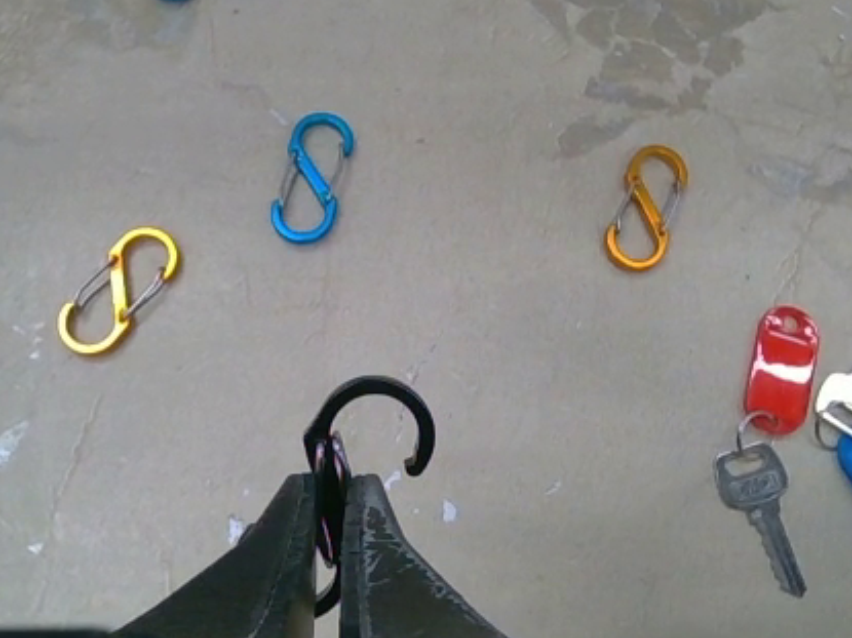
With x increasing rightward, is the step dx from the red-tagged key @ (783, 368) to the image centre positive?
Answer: no
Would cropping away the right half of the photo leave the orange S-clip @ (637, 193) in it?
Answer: no
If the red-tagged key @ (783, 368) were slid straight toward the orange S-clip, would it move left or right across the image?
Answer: left
